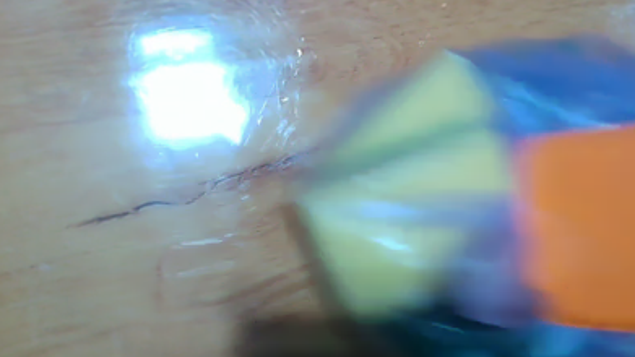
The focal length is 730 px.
| the surface at <299, 109> depth (from camera) | 44.1cm. |
| the surface at <85, 47> depth | 42.5cm. |
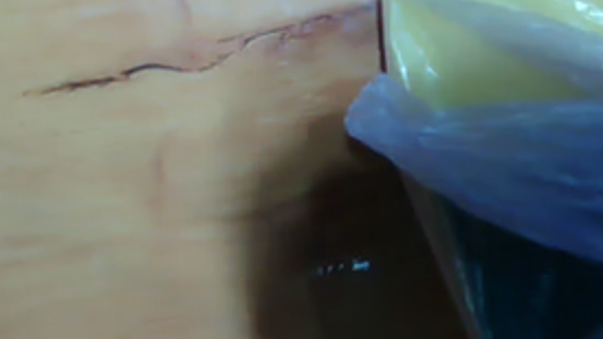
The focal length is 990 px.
| the surface at <150, 219> depth (from camera) | 41.3cm. |
| the surface at <223, 293> depth | 42.0cm. |
